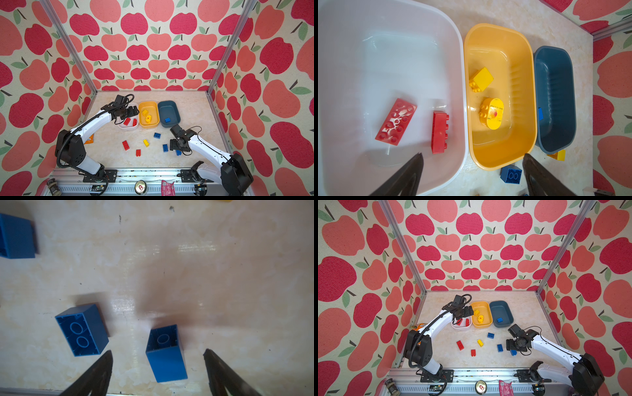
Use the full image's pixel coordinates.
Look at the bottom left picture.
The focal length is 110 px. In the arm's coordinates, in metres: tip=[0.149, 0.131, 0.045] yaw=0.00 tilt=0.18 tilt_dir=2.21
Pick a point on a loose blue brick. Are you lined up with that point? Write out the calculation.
Loose blue brick: at (167, 359)
Spot straight below the gripper: (157, 352)
Error right in the picture ≈ 0.009 m
Error up in the picture ≈ -0.007 m
Picture right, in the arm's axes = (cos(yaw), sin(yaw)) = (cos(0.00), sin(0.00)) = (1.000, 0.000)
Picture up, in the arm's axes = (-sin(yaw), cos(yaw)) = (0.000, 1.000)
Move = error right × picture right + error up × picture up = 0.009 × (1.000, 0.000) + (-0.007) × (0.000, 1.000) = (0.009, -0.007) m
Target = tip + move = (0.149, 0.131) + (0.009, -0.007) = (0.158, 0.124) m
Distance to move = √(0.009² + (-0.007)²) = 0.011 m
Lined up (within 0.02 m)? 0.011 < 0.02, so yes
